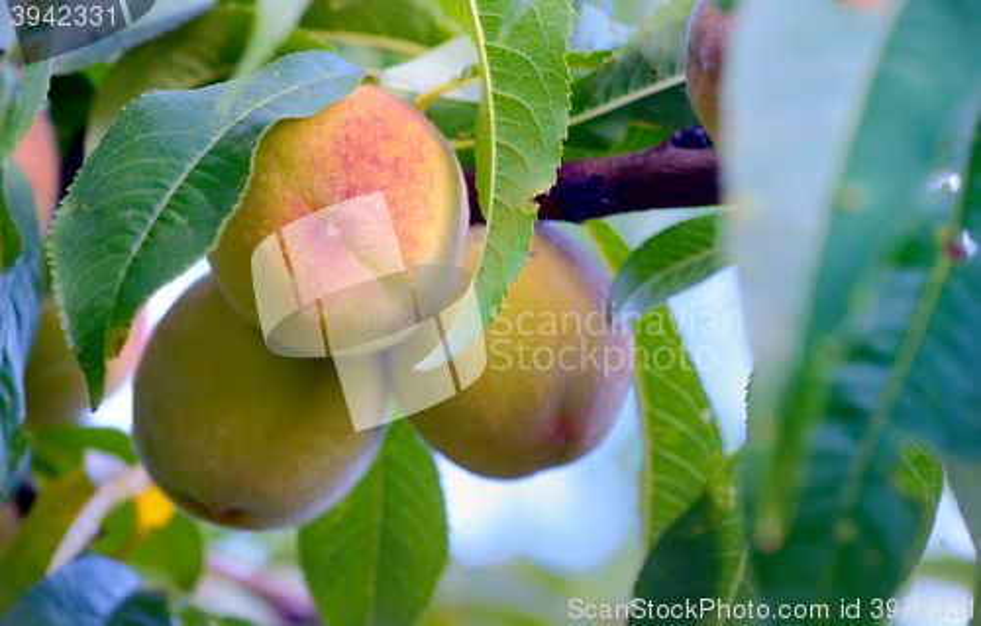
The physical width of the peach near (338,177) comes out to 6.4 centimeters.
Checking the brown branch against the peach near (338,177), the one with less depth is the peach.
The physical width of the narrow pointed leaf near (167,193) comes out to 3.4 centimeters.
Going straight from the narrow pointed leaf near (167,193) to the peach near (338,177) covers 4.0 centimeters.
